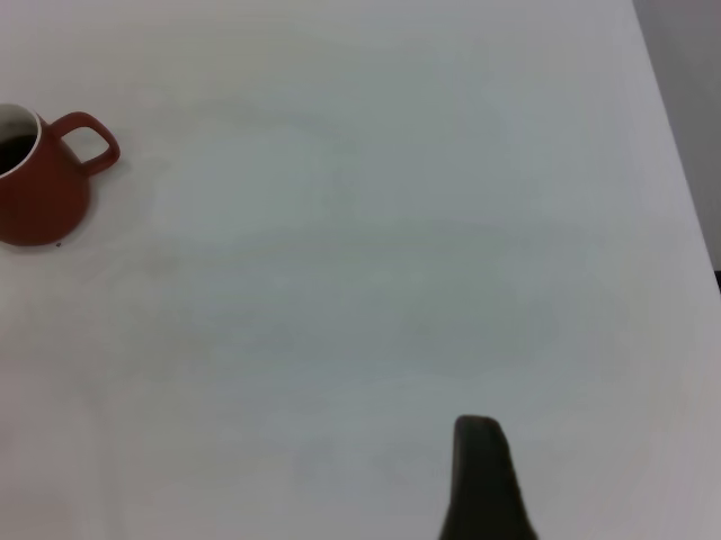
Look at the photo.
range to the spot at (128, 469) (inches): 18.9
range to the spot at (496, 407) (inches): 19.4
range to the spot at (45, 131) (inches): 20.7
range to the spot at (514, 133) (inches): 24.2
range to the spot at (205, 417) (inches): 19.6
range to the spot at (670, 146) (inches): 23.8
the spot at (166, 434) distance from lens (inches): 19.4
